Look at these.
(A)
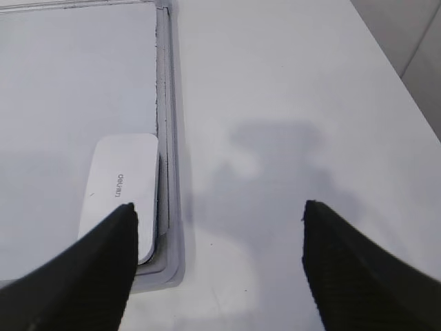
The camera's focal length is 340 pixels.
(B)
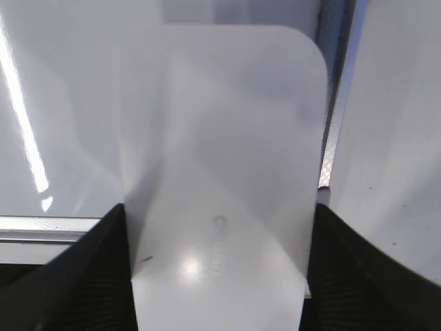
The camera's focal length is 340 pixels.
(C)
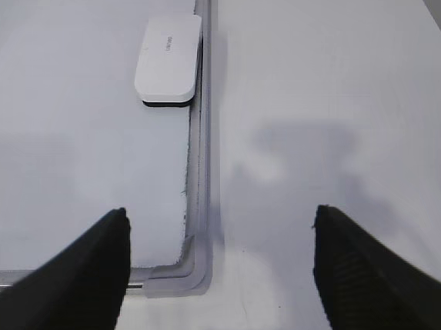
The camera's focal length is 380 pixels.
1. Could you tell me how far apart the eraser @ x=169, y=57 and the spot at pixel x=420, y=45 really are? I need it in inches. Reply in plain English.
My estimate is 11.9 inches.
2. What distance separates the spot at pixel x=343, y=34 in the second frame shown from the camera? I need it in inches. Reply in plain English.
That's 6.0 inches.
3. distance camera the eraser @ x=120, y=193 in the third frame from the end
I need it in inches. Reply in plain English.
The eraser @ x=120, y=193 in the third frame from the end sits about 11.7 inches away.
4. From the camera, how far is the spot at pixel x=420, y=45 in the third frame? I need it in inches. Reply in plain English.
The depth is 17.9 inches.
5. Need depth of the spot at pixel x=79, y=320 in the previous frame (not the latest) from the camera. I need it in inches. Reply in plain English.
Roughly 2.8 inches from the viewpoint.
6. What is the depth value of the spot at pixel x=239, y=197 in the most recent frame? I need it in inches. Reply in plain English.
It's roughly 13.5 inches from the lens.
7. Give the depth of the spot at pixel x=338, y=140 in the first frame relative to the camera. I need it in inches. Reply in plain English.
15.0 inches, roughly.
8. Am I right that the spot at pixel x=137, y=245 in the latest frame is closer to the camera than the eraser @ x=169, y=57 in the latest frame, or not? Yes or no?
yes
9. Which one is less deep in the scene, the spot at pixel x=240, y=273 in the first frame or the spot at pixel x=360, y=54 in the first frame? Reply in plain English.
It looks like the spot at pixel x=240, y=273 in the first frame is nearer.
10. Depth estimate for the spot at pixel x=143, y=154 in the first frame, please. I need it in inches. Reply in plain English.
I'd estimate 12.9 inches.
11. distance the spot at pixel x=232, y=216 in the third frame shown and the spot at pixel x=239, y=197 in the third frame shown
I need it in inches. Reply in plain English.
They're about 0.8 inches apart.
